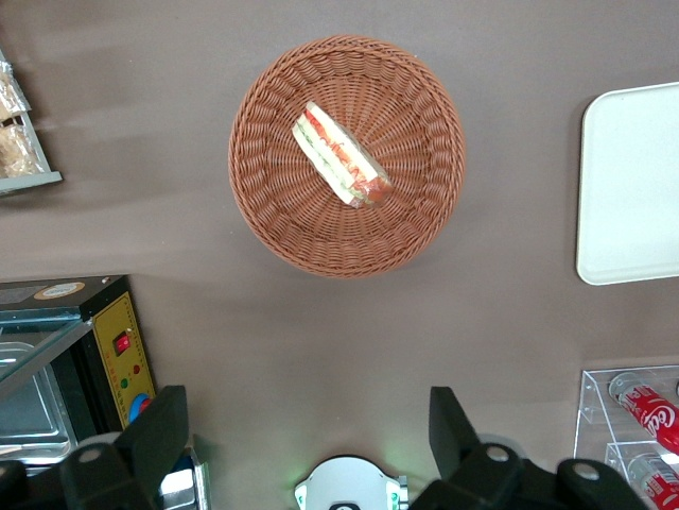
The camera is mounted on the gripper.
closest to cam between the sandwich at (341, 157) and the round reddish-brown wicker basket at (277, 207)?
the sandwich
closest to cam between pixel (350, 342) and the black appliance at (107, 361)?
the black appliance at (107, 361)
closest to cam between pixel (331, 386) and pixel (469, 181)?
pixel (469, 181)
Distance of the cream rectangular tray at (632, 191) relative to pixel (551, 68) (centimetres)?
20.5 centimeters
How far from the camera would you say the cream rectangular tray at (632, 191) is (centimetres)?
56.2 centimeters
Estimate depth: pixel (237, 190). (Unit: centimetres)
52.4 centimeters
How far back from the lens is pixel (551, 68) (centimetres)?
51.8 centimeters
